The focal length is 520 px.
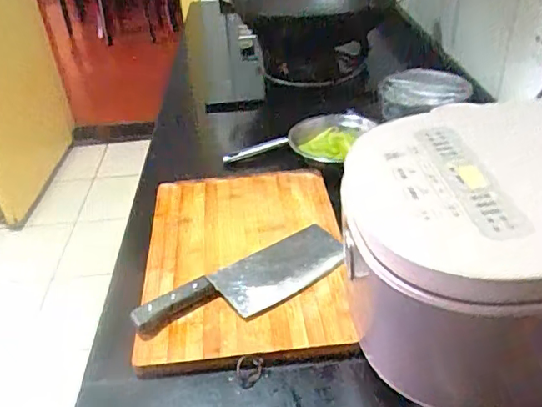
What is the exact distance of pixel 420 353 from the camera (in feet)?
1.683

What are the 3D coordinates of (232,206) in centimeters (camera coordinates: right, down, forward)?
(-5.9, 0.4, 78.6)

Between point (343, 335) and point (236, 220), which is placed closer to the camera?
point (343, 335)

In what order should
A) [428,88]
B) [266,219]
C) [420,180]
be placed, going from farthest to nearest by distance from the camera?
[428,88] > [266,219] > [420,180]

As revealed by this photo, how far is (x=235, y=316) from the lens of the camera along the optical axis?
59.2cm

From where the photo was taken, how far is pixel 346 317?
0.575 m

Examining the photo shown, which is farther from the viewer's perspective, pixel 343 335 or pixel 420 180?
pixel 343 335

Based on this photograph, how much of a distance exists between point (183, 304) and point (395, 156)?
0.291 m

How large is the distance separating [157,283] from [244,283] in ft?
0.359

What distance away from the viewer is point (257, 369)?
0.545 meters

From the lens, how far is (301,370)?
0.539 m

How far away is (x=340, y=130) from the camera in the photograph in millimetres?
947

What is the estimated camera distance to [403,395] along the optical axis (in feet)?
1.623

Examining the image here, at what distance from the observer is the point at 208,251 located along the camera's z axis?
708mm

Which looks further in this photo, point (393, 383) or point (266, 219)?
point (266, 219)

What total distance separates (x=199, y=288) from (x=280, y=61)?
38.11 inches

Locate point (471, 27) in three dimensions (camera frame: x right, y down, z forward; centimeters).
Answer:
(48.2, -42.2, 124.0)

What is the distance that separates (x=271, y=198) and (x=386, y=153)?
0.318 metres

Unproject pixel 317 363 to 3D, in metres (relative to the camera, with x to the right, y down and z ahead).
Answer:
(0.049, 0.168, 0.543)

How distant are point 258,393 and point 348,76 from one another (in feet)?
3.764

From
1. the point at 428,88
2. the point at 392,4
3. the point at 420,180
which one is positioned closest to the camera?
the point at 420,180

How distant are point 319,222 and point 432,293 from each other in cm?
37.1

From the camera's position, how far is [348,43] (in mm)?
1381
